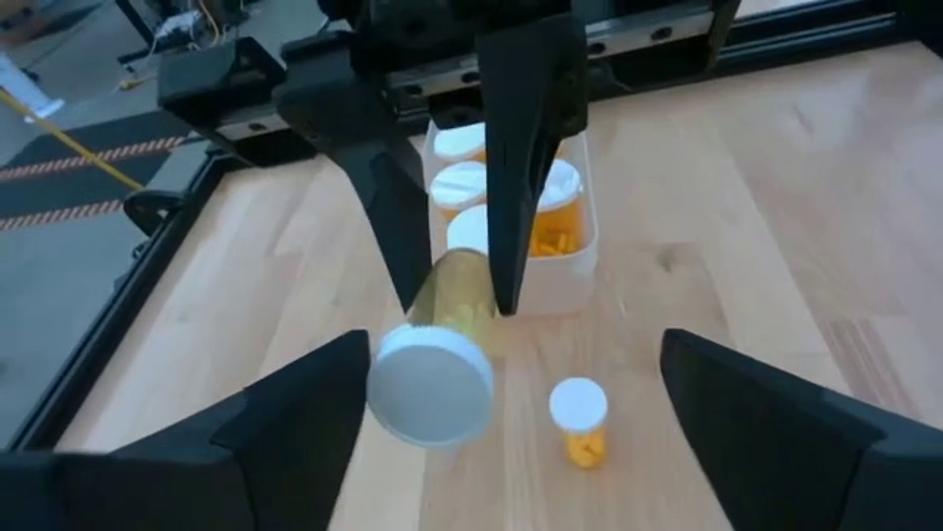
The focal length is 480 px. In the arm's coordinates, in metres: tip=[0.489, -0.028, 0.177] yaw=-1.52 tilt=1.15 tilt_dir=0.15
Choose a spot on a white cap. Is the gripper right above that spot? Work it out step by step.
White cap: pixel (429, 387)
Spot straight below the gripper: below the picture
Error right in the picture ~ -0.017 m
Error up in the picture ~ -0.014 m, ignoring height (the point only appears above the landing spot because of the viewpoint)
Picture right, in the arm's axes = (cos(yaw), sin(yaw)) = (cos(-1.52), sin(-1.52)) = (0.051, -0.999)
Picture up, in the arm's axes = (-sin(yaw), cos(yaw)) = (0.999, 0.051)
Move = error right * picture right + error up * picture up = -0.017 * (0.051, -0.999) + (-0.014) * (0.999, 0.051) = (-0.015, 0.016) m
Target = tip + move = (0.489, -0.028) + (-0.015, 0.016) = (0.474, -0.012) m
Length of the move = sqrt((-0.015)**2 + 0.016**2) = 0.022 m
Lined up (within 0.02 m)? 0.022 >= 0.02, so no
